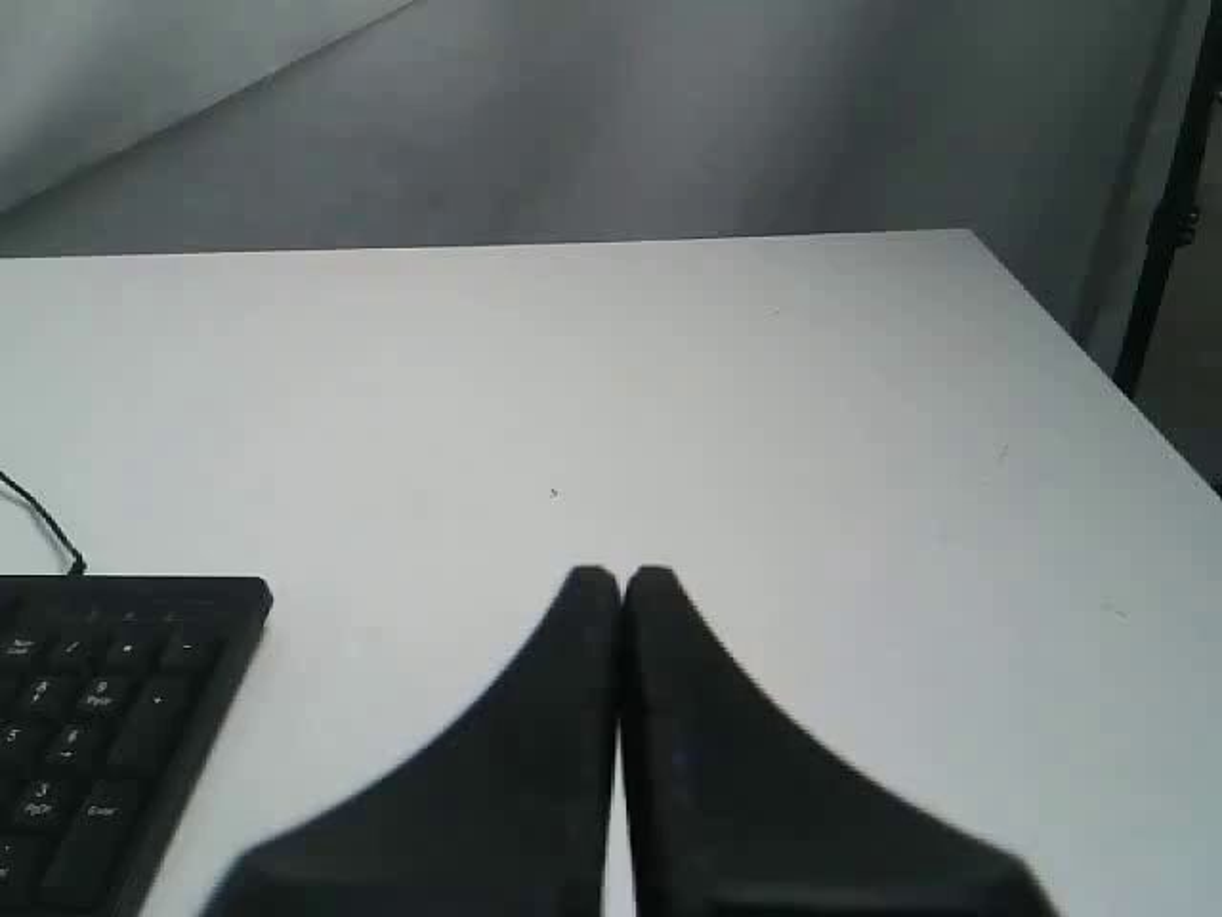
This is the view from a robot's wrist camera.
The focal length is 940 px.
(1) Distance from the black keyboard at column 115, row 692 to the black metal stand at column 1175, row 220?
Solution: ~35.0 inches
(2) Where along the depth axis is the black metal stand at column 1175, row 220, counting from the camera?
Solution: ~33.1 inches
